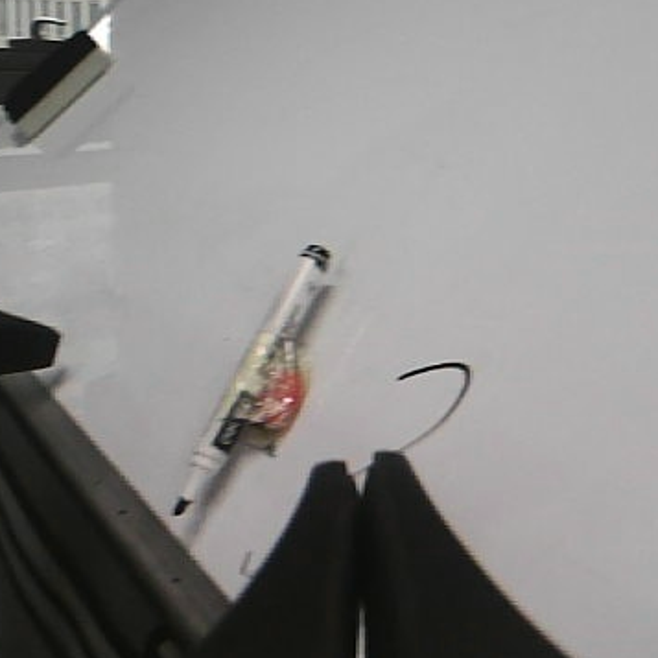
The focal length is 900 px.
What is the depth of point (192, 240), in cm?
56.3
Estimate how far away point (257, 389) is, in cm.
40.3
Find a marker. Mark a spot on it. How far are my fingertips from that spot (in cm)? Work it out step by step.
Where the fingertips would meet: at (368, 524), depth ≈ 11.7 cm
Marker: at (238, 408), depth ≈ 40.2 cm
Ahead = object depth - fingertip depth = 40.2 - 11.7 = 28.5 cm
Right of the fingertips ≈ -5.6 cm
Down from the fingertips ≈ 2.6 cm
Distance = √(ahead² + right² + down²) = √(28.5² + (-5.6)² + 2.6²) = 29.2 cm
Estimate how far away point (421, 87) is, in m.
0.515
